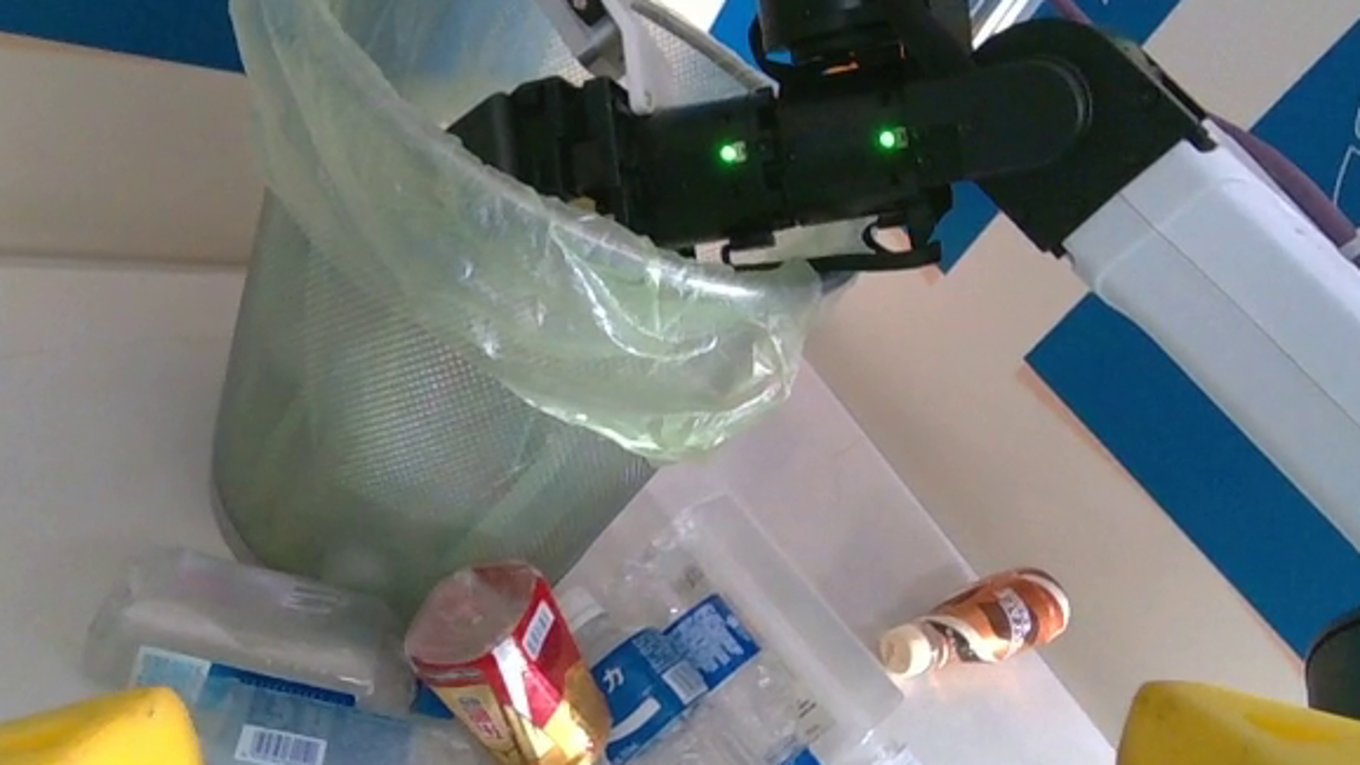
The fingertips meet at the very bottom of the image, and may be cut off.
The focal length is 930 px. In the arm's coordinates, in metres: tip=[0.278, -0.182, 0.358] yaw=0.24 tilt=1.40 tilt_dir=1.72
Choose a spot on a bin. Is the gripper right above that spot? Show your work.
Bin: at (358, 368)
Spot straight below the gripper: below the image
Error right in the image ≈ -0.045 m
Error up in the image ≈ 0.238 m
Image right, in the arm's axes = (cos(yaw), sin(yaw)) = (cos(0.24), sin(0.24)) = (0.971, 0.238)
Image up, in the arm's axes = (-sin(yaw), cos(yaw)) = (-0.238, 0.971)
Move = error right × image right + error up × image up = -0.045 × (0.971, 0.238) + 0.238 × (-0.238, 0.971) = (-0.100, 0.220) m
New position = tip + move = (0.278, -0.182) + (-0.100, 0.220) = (0.178, 0.038) m
Length of the move = √((-0.100)² + 0.220²) = 0.242 m
Lined up (within 0.02 m)? 0.242 ≥ 0.02, so no
